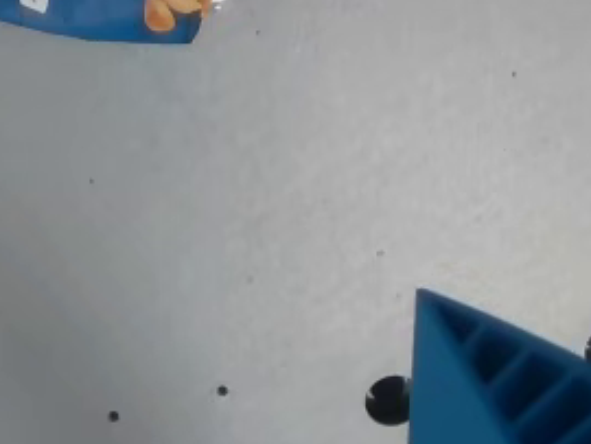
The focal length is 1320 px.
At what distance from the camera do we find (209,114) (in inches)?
15.15

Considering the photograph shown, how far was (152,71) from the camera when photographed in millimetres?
378

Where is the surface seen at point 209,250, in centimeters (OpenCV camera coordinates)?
(-2.6, 0.9, 40.0)

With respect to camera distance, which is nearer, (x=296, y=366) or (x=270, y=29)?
(x=270, y=29)

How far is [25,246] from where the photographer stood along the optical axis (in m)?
0.393

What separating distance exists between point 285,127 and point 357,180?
0.027 metres

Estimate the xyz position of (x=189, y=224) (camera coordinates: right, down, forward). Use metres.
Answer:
(-0.032, 0.001, 0.397)

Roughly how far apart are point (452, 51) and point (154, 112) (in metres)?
0.086

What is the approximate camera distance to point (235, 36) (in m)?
0.377

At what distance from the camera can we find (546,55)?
1.277 ft

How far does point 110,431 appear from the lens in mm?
420

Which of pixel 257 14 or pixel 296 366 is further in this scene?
pixel 296 366

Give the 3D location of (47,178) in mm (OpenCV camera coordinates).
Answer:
(-73, -13, 386)

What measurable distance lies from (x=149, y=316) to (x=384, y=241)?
0.246 feet

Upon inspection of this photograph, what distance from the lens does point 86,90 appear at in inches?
14.90

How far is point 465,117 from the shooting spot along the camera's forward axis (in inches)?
15.50

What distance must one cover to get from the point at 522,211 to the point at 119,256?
121mm

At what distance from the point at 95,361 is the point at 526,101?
151 mm

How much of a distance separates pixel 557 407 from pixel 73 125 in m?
0.274

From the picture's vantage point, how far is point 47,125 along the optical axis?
0.381 meters
